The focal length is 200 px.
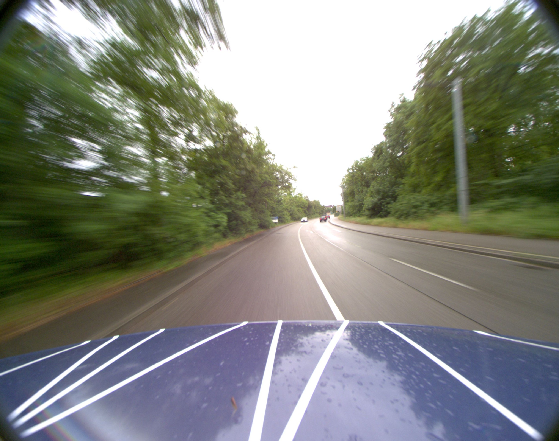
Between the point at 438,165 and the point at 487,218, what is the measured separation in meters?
9.50

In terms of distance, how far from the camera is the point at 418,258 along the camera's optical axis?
7732mm

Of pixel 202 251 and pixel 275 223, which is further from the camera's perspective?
pixel 275 223

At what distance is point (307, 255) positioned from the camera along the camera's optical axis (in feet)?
31.1

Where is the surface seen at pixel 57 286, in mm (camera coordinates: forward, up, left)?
(4401, -1442, 5006)

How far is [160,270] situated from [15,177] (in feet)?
12.3

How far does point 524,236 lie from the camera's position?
8.04 metres

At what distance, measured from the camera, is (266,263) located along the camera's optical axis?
7.70m

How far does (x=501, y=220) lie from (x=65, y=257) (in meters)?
17.1

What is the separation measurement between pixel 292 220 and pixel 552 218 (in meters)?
57.6

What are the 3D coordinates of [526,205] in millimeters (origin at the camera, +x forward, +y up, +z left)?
(11155, 953, -13979)

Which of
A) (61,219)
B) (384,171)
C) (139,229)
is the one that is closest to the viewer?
(61,219)

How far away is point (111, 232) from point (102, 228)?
21cm

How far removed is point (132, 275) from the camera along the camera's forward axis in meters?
5.91

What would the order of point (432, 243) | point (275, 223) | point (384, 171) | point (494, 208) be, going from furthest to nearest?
point (275, 223) → point (384, 171) → point (494, 208) → point (432, 243)

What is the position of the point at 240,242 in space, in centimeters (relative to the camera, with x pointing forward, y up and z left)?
(1448, -144, 297)

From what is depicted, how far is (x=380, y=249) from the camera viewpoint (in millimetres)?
10225

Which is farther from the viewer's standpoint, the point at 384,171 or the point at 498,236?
the point at 384,171

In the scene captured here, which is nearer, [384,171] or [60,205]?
[60,205]

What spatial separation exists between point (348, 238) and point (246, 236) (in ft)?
28.3

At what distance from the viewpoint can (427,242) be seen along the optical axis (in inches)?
424

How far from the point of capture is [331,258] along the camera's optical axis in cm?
871

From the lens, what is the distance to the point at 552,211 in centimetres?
982
